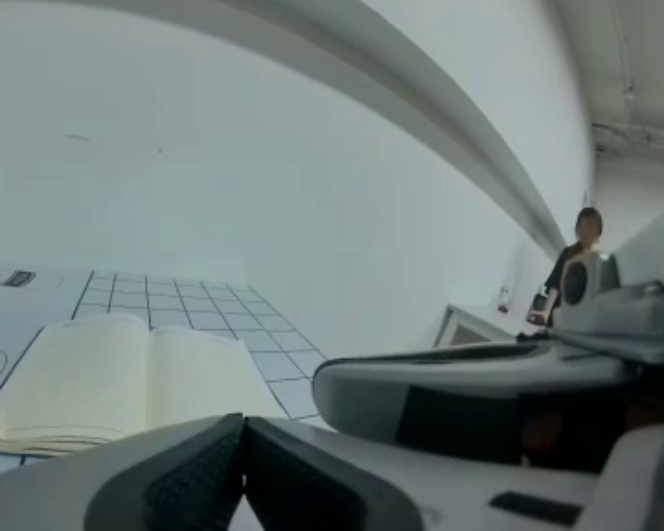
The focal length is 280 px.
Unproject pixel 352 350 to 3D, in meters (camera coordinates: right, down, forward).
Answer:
(0.085, 0.322, 1.066)

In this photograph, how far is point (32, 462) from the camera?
0.302ft

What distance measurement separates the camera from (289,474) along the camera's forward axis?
71mm

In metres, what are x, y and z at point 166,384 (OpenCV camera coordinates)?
(-0.164, 0.126, 0.235)

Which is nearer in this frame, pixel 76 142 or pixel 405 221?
pixel 76 142

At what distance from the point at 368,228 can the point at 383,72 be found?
490mm

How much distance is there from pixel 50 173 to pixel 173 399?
1.708 ft

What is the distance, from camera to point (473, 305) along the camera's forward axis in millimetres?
1632

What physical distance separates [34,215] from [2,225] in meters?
0.075

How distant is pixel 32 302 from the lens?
254 millimetres

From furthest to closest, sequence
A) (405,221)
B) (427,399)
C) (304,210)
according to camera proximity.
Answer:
1. (405,221)
2. (304,210)
3. (427,399)

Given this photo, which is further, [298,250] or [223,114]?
[298,250]

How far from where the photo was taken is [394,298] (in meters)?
1.127

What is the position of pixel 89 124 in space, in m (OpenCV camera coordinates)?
(-0.450, -0.297, 0.374)

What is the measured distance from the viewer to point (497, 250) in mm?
1672

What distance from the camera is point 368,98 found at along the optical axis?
2.579ft

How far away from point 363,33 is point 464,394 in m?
0.854

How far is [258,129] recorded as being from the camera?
60.8 cm

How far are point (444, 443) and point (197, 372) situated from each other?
0.278 metres

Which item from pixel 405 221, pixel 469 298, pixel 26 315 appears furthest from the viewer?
pixel 469 298

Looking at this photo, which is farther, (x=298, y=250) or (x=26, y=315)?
(x=298, y=250)

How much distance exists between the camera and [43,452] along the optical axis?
0.341 ft

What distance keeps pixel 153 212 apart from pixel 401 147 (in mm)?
788
